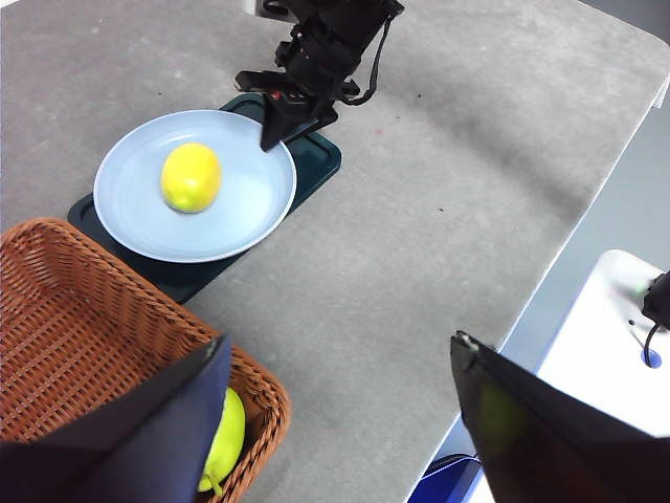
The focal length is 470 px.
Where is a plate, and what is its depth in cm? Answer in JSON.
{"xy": [245, 210], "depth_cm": 51.0}
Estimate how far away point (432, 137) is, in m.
0.592
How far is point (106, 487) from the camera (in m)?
0.073
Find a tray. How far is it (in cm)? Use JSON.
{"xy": [313, 156], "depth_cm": 55.9}
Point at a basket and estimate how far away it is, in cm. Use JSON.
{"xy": [62, 314], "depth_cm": 43.2}
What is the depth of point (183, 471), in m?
0.100
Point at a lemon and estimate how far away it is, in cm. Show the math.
Location: (190, 175)
Endpoints: (191, 143), (191, 212)
Span in the image = 212 − 143 = 69 px
Real span ≈ 7.2 cm
Depth = focal length × real span ÷ span in the image = 470 × 7.2 ÷ 69 = 49.0 cm
